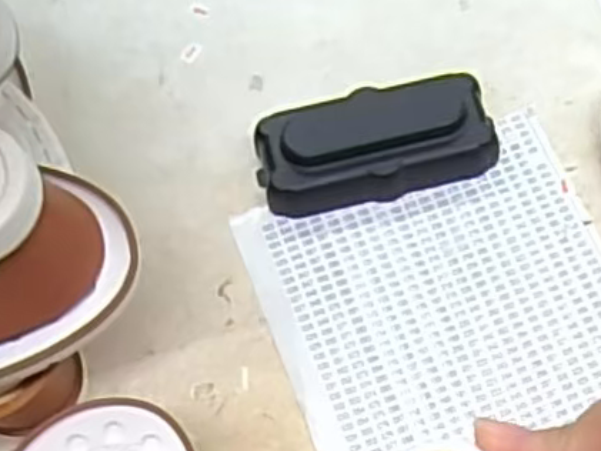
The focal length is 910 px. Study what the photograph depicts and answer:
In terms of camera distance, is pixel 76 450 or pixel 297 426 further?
pixel 297 426

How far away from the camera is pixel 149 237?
432 millimetres

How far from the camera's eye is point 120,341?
0.41 m

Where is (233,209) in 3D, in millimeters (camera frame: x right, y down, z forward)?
(-31, -7, 434)

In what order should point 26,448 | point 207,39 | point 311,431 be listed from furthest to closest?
point 207,39
point 311,431
point 26,448

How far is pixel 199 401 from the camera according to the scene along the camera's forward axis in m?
0.40

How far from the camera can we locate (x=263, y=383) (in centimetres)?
39.9

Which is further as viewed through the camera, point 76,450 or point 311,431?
point 311,431

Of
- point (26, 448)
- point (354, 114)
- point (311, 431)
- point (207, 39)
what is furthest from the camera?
point (207, 39)

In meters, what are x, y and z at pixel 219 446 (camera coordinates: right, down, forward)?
(-0.035, 0.095, 0.389)

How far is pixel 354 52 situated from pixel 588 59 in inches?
4.59

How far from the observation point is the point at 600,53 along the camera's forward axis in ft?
1.49

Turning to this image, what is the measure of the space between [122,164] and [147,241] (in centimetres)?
4.4

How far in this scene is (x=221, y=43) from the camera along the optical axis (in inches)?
18.83

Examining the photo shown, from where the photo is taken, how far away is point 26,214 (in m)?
0.30

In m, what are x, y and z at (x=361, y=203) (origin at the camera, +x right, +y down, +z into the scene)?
(0.029, -0.010, 0.429)

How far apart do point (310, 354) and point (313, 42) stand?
0.543ft

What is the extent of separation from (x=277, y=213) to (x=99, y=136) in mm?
100

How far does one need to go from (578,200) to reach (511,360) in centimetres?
8.5

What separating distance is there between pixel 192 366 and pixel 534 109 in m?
0.20

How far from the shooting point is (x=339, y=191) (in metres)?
0.42

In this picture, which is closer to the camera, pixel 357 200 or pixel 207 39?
pixel 357 200

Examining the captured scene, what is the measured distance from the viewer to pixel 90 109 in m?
0.47
